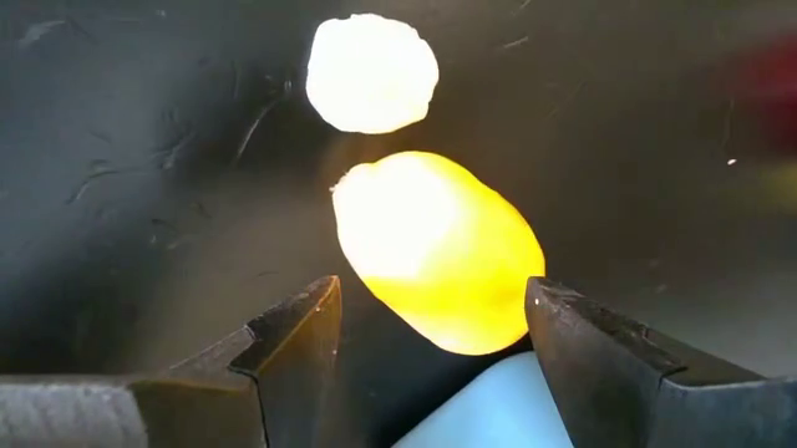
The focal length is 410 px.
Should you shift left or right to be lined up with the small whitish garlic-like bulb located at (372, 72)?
It's left for the small whitish garlic-like bulb located at (372, 72).

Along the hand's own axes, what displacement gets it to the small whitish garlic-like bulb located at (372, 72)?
Using the gripper's own axes, the move from the fingertips to the small whitish garlic-like bulb located at (372, 72) is 0.017 m to the left, 0.057 m up and 0.013 m forward.

